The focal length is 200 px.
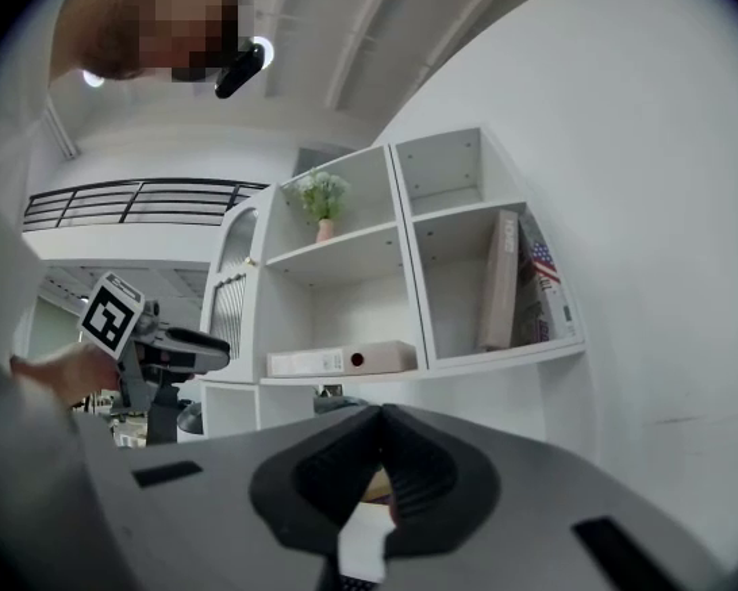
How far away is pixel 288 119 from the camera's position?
10.214 feet

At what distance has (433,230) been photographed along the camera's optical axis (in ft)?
1.470

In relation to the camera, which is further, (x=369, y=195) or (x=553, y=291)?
(x=369, y=195)

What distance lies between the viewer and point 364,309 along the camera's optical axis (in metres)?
0.665

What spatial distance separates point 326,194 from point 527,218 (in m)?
0.541

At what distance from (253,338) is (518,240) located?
2.133 feet

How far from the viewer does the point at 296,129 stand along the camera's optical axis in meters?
3.152

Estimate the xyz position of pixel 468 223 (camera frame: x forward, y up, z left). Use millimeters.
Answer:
(423, 166, -226)

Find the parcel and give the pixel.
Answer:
(500, 277)

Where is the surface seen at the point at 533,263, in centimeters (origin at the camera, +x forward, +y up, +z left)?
(31.6, 6.3, -30.9)

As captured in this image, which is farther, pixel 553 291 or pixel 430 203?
pixel 430 203

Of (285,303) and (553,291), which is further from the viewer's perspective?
(285,303)

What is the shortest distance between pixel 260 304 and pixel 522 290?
0.644 metres

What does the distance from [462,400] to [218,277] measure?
95.9 cm

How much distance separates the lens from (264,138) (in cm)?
288.1

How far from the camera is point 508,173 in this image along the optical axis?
381mm

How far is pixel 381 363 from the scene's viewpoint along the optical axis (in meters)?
0.356

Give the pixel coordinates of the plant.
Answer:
(323, 200)

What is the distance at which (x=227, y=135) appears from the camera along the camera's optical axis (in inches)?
102.58

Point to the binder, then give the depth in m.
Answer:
(342, 357), 0.387 m
